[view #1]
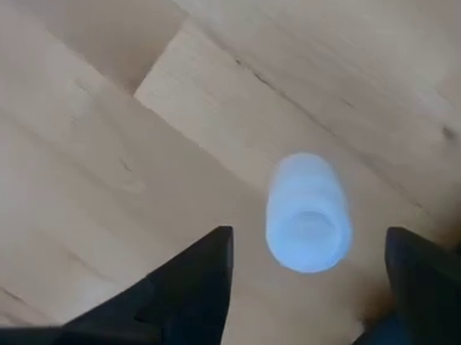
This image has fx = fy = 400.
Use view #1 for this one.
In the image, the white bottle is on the right.
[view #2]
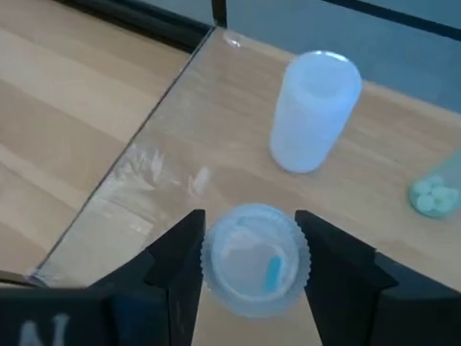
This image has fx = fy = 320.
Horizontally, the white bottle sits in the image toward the right.
